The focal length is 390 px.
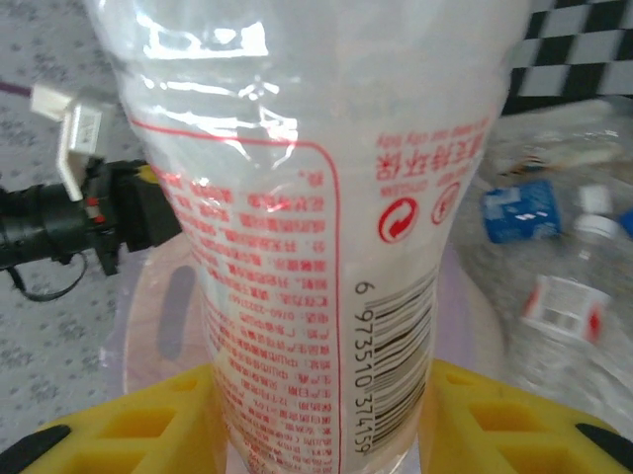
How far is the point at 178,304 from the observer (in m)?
0.37

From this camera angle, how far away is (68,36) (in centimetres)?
61.3

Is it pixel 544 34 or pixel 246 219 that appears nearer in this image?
pixel 246 219

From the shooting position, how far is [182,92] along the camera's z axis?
0.168 feet

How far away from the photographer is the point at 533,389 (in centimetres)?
39.4

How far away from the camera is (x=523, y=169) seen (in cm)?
43.9

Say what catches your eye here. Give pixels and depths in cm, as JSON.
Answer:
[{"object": "red-printed label", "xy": [316, 227], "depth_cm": 5.3}]

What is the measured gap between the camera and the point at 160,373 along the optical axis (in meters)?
0.33

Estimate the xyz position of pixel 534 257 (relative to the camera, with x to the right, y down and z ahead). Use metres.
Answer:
(0.244, 0.022, 0.433)

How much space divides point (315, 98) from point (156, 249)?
1.096ft

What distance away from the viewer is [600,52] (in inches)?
16.51

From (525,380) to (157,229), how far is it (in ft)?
1.28

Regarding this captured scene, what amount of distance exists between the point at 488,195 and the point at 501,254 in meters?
0.08

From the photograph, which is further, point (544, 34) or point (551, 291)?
point (544, 34)

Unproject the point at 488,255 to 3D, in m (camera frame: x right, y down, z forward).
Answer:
(0.205, 0.021, 0.464)

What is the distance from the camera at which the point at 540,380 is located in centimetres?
39.2

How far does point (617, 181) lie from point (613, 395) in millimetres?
218

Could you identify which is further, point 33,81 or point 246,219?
point 33,81
